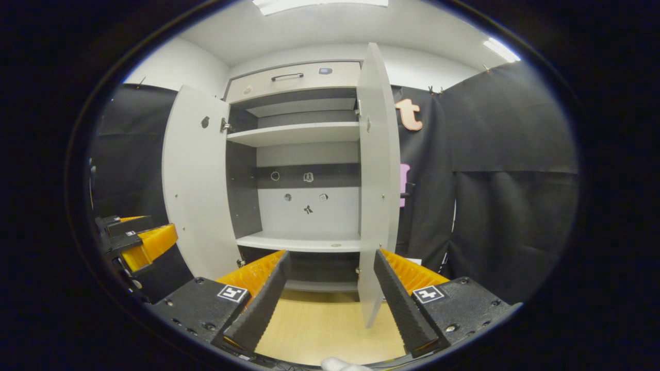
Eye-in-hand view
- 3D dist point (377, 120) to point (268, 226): 81.6 centimetres.
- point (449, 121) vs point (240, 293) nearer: Point (240, 293).
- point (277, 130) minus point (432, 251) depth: -56.8 centimetres.
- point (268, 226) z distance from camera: 84.8 centimetres.
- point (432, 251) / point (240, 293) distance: 139.0 centimetres.
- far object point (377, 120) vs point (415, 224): Point (415, 224).
